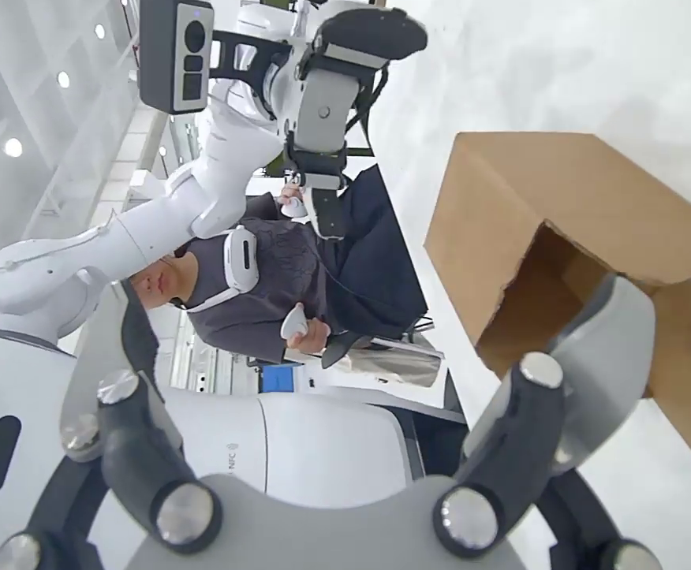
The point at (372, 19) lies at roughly 0.18 metres from the camera.
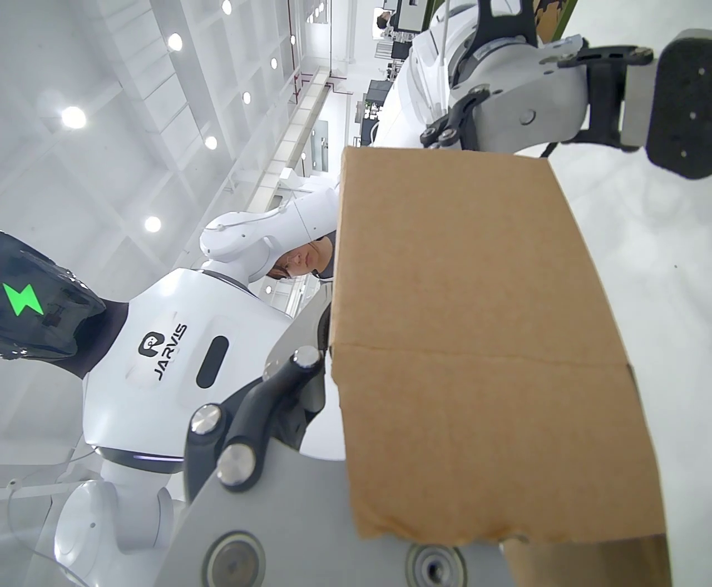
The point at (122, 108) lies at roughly 3.69 metres from the camera.
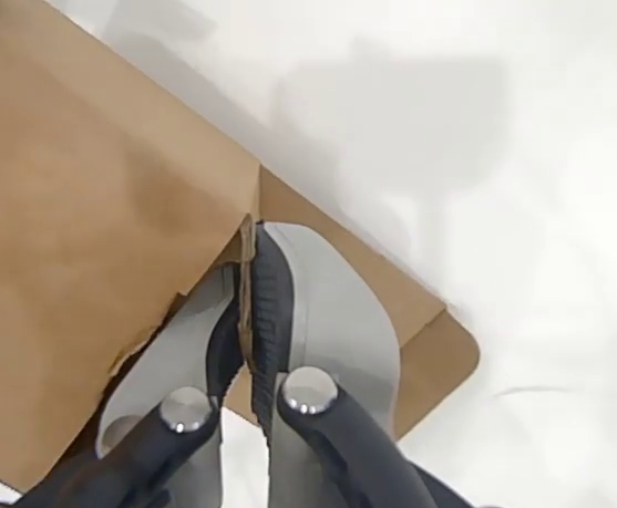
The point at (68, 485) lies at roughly 0.07 metres from the camera.
